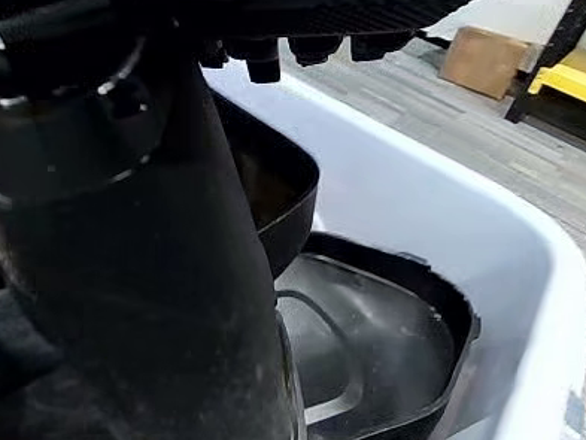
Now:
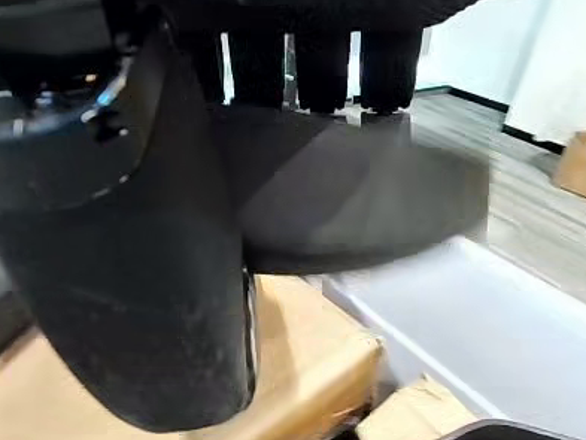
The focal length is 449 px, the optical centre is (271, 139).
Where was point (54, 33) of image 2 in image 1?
on the gripper
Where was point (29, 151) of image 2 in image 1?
on the gripper
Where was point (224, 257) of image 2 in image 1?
on the gripper
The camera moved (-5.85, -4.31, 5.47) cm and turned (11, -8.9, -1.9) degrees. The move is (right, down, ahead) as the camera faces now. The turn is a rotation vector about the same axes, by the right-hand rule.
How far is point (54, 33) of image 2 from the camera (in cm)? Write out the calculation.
In image 1: it moves with the camera, so can't triangulate
Estimated depth: about 6.3 cm
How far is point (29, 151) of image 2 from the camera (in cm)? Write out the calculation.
In image 1: it moves with the camera, so can't triangulate
Estimated depth: about 5.9 cm
